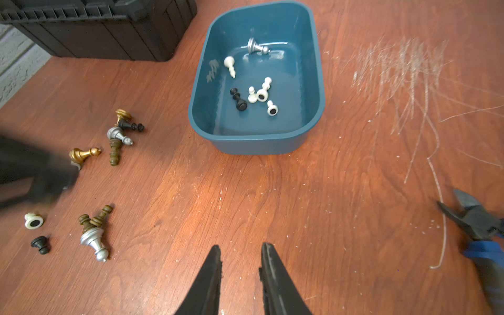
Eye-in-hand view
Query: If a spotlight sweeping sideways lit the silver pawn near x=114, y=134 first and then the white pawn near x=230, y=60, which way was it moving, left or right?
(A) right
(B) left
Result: (A) right
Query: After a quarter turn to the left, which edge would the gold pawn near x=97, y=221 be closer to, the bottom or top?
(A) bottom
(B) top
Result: (A) bottom
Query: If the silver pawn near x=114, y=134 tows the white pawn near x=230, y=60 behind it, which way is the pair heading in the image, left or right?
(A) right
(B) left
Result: (B) left
